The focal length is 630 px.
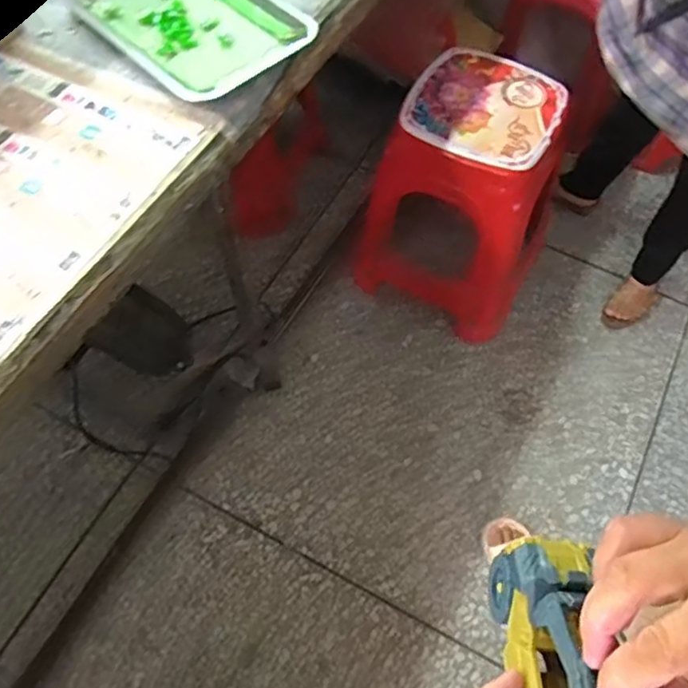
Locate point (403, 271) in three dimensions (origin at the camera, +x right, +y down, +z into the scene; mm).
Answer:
(128, -155, 1327)

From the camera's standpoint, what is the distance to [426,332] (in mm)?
1382

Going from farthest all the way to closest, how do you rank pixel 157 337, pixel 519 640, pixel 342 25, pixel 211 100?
pixel 157 337, pixel 342 25, pixel 211 100, pixel 519 640

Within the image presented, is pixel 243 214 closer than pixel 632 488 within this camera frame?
No

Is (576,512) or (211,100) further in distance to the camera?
(576,512)

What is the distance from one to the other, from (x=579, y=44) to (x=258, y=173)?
736 mm

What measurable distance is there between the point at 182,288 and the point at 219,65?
2.432 ft

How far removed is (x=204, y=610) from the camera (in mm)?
1152

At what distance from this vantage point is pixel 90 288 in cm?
66.7

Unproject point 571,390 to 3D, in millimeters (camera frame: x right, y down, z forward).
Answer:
(492, 101, 1328)

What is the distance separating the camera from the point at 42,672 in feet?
3.657

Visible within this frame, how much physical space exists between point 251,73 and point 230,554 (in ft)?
2.786

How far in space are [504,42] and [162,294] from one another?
966 millimetres

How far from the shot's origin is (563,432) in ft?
4.240

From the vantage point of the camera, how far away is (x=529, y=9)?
4.206ft

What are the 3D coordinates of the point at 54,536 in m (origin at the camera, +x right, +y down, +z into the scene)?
(-0.531, 0.354, 1.217)

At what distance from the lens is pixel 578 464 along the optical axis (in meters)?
1.264

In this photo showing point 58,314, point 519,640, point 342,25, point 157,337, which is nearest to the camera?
point 519,640

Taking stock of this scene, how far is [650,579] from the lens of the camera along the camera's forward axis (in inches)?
10.51

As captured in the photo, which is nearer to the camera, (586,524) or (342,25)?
(342,25)

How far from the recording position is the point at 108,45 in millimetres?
788

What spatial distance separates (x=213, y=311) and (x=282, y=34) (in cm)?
75.3

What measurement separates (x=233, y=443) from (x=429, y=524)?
42.5 centimetres
